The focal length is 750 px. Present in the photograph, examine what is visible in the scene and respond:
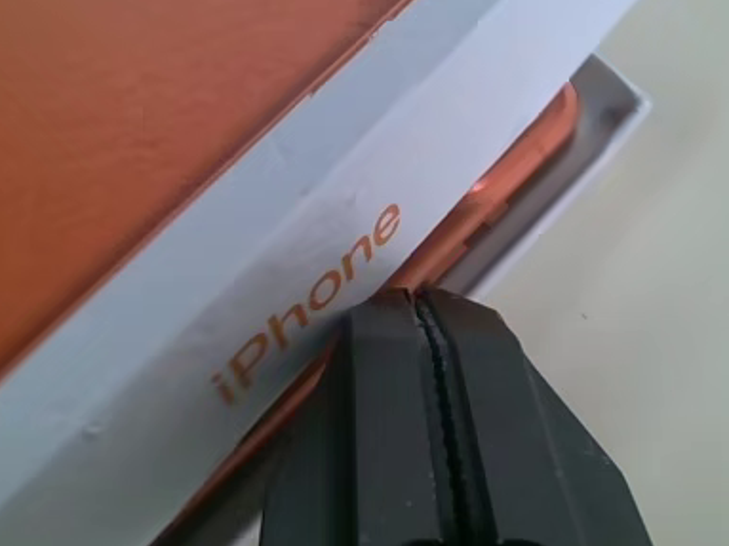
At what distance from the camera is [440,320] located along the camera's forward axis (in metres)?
0.085

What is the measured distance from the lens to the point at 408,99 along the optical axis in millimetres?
81

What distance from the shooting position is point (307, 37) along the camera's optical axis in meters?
0.087

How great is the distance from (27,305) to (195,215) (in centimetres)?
1.9

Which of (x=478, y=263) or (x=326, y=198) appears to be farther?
(x=478, y=263)

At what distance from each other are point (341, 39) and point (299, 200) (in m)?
0.023

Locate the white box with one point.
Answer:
[583, 141]

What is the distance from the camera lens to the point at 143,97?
0.085 metres

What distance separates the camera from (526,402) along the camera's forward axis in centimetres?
7.0

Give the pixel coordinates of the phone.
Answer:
(520, 170)

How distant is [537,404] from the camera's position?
0.230ft

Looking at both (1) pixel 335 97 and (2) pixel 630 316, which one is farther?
(2) pixel 630 316

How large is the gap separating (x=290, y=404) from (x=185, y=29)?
0.049m

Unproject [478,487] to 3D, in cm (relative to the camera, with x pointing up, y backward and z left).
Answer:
(-1.8, -6.2, -0.9)

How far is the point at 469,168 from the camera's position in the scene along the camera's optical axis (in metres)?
0.102

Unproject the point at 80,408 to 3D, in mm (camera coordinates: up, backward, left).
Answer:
(-12, -66, 25)

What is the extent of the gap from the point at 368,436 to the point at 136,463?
0.026 metres

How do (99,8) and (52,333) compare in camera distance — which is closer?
(52,333)

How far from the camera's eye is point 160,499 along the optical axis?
0.084 meters
